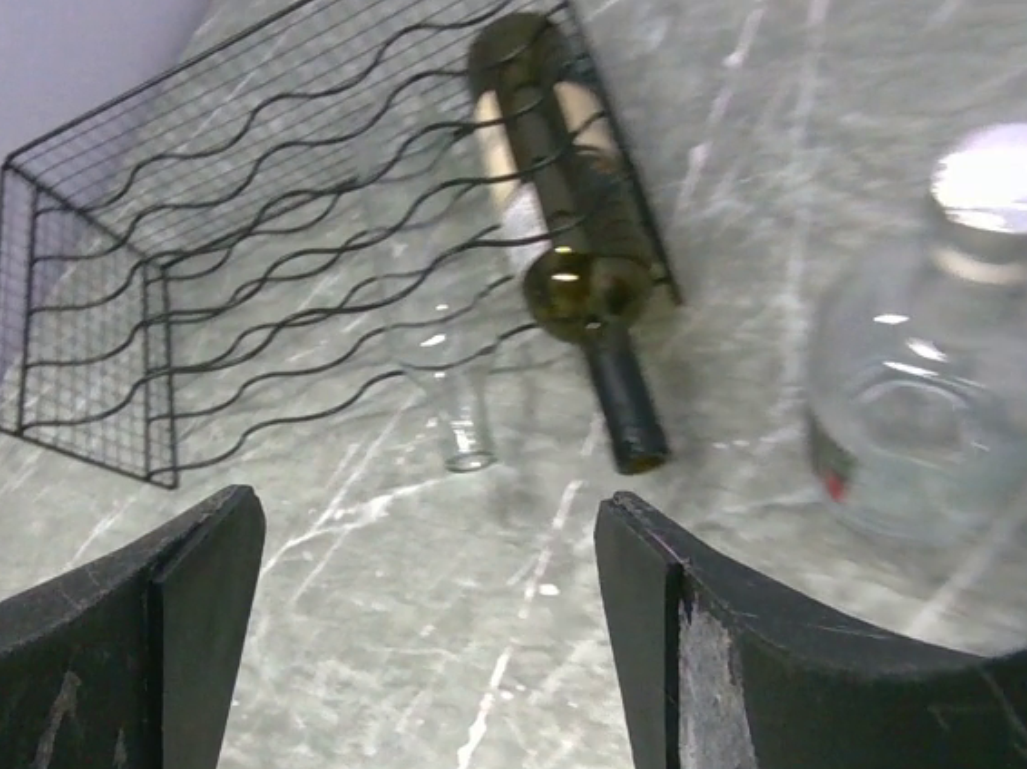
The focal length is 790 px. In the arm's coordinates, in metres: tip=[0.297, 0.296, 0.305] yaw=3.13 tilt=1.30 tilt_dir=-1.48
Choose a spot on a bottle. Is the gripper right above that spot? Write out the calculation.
Bottle: pixel (949, 365)
Where the gripper would land: (656, 662)
Gap right in the image ≈ 0.125 m
Gap up in the image ≈ 0.074 m
Image right, in the arm's axes = (cos(yaw), sin(yaw)) = (cos(3.13), sin(3.13)) = (-1.000, 0.012)
Image up, in the arm's axes = (-sin(yaw), cos(yaw)) = (-0.012, -1.000)
Move = gap right * image right + gap up * image up = 0.125 * (-1.000, 0.012) + 0.074 * (-0.012, -1.000) = (-0.126, -0.072) m
Goal = tip + move = (0.297, 0.296) + (-0.126, -0.072) = (0.171, 0.224) m
Distance to move = sqrt((-0.126)^2 + (-0.072)^2) = 0.145 m
Lined up (within 0.02 m)? 0.145 >= 0.02, so no
